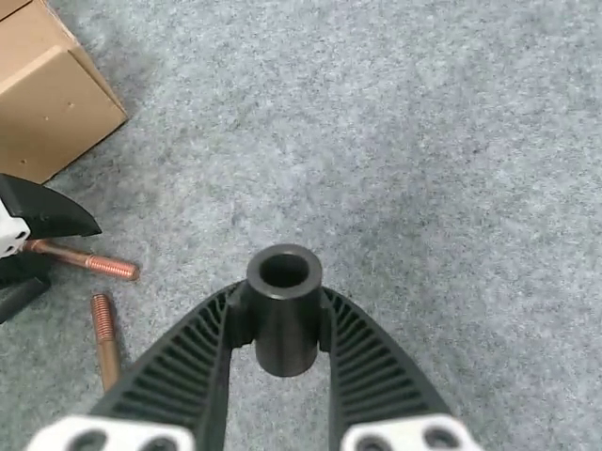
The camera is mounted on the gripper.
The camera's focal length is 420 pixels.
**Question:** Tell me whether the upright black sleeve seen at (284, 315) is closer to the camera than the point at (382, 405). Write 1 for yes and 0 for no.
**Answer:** 0

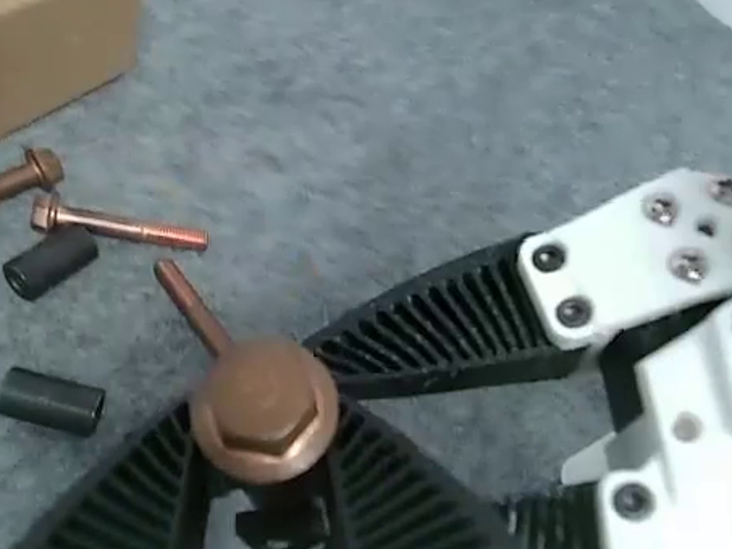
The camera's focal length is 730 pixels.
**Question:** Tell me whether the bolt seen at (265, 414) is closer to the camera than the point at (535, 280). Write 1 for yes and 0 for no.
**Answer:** 1

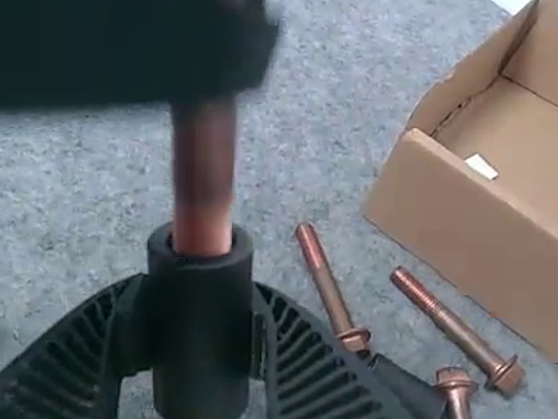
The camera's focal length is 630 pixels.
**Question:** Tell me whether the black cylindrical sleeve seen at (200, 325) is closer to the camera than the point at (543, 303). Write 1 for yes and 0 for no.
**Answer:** 1

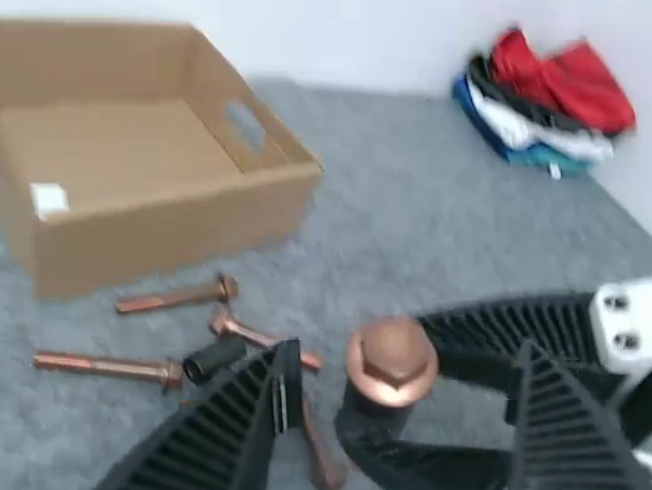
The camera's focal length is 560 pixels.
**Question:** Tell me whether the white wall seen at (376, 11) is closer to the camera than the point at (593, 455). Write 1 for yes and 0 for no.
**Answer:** 0

